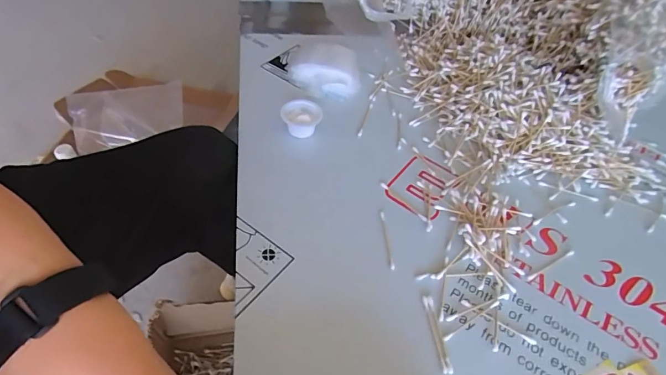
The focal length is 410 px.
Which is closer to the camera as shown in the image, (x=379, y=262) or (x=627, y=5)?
(x=379, y=262)

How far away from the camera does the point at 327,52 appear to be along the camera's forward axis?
63.5 cm

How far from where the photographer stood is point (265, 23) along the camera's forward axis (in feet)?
2.56

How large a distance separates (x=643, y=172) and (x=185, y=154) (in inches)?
23.70

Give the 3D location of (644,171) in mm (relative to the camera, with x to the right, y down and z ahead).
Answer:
(406, -21, 531)

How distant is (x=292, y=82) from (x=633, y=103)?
457 mm

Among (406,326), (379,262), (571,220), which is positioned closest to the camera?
(406,326)

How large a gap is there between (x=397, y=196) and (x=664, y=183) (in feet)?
1.18

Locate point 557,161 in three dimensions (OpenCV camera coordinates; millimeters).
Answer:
(291, -34, 528)

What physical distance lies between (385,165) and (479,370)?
9.98 inches

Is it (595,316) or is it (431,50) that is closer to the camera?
(595,316)

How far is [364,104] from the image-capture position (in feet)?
1.93

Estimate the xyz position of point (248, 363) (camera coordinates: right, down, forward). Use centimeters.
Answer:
(-7.4, 15.4, 35.6)

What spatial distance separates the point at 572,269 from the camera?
44.5cm

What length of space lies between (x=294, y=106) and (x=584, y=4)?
43.2 centimetres

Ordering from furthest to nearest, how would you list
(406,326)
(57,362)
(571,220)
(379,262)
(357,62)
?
(357,62)
(571,220)
(379,262)
(406,326)
(57,362)

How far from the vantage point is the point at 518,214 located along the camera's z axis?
0.48 meters

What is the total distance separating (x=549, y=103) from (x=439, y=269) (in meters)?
0.29

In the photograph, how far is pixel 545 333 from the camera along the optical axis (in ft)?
1.30

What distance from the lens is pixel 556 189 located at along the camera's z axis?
0.51 m

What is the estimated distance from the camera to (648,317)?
417mm

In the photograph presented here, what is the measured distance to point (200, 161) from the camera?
541 millimetres

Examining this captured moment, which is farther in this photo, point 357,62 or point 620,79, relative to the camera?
point 357,62
